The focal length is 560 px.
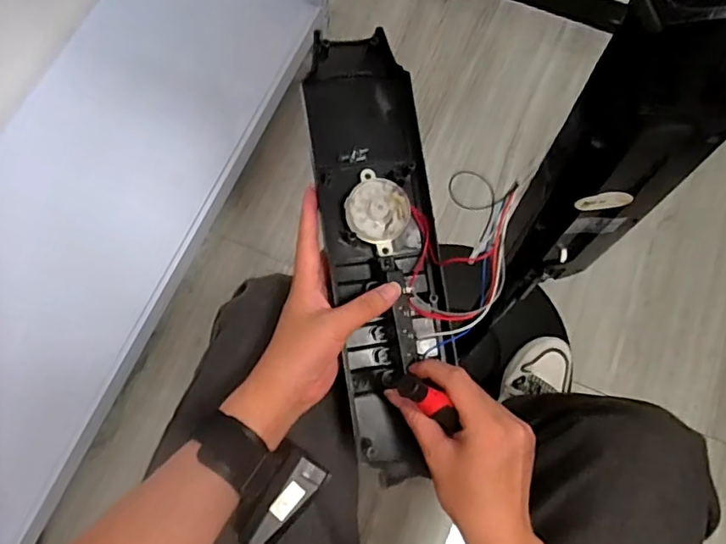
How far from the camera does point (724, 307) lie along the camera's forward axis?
1.01 m

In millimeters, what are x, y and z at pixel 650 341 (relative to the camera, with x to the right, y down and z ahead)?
(506, 121, 991)

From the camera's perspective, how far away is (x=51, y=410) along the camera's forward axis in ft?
2.74

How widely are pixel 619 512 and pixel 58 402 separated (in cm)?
76.9

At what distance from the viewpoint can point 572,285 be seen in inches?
40.81

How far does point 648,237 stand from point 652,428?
2.388 feet

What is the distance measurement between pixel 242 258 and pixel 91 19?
53.8cm

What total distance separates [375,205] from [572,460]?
252 mm

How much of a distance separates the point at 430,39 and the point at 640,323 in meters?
0.73

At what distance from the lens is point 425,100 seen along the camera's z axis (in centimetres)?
117.4

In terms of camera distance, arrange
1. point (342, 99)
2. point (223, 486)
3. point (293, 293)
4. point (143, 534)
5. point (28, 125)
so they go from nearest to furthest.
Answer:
point (143, 534) → point (223, 486) → point (293, 293) → point (342, 99) → point (28, 125)

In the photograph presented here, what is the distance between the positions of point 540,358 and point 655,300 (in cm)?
29.4

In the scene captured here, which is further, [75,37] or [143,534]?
[75,37]

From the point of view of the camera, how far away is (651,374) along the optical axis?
96.9 cm

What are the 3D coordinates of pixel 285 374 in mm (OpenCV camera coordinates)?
(-55, 72, 396)

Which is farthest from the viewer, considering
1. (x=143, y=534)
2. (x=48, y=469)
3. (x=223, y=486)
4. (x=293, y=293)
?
(x=48, y=469)

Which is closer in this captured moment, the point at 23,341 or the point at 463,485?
the point at 463,485

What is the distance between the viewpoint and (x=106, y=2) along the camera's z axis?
1.08m

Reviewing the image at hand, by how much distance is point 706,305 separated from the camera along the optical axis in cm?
101.2

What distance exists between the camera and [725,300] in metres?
1.02

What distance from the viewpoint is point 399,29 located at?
1236 millimetres

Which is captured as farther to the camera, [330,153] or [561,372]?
[561,372]

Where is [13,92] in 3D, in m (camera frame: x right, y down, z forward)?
(-0.640, -0.328, 1.032)
